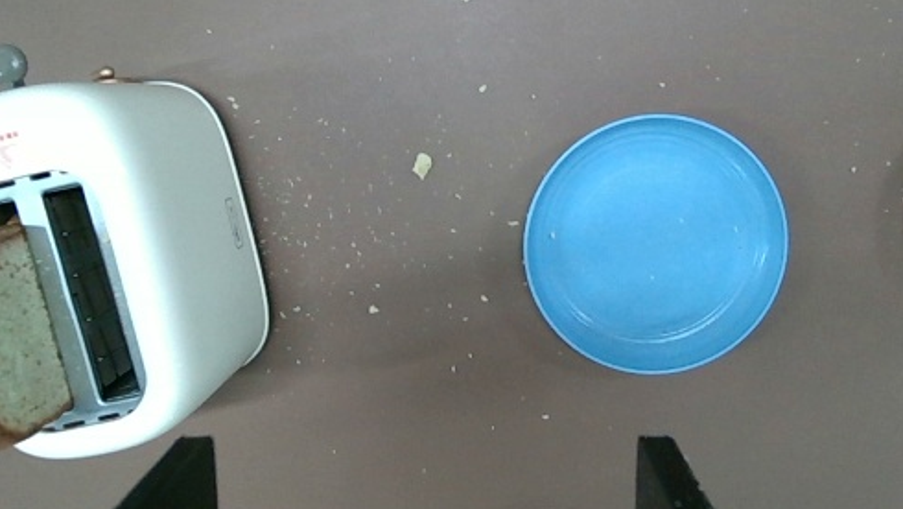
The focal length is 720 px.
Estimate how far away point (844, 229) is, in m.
0.55
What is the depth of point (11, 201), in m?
0.41
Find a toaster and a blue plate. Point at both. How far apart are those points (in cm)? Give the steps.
Toaster: at (113, 168), depth: about 40.4 cm
Blue plate: at (658, 224), depth: about 55.1 cm
Difference in the image plane: about 35.0 cm
Depth difference = 55.1 - 40.4 = 14.7 cm
Distance = sqrt(difference in the image plane^2 + depth difference^2) = sqrt(35.0^2 + 14.7^2) = 38.0 cm
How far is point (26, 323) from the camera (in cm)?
39.3
